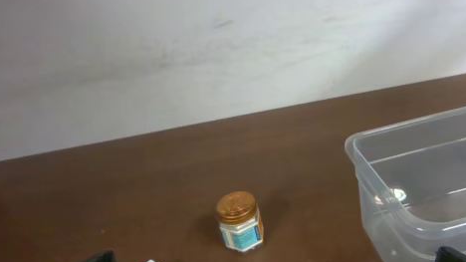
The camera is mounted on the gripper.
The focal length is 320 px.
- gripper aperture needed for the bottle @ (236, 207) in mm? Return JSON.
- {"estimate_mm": 39}
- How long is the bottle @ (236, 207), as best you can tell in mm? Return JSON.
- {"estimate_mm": 61}
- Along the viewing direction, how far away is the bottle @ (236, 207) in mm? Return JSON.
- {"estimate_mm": 316}
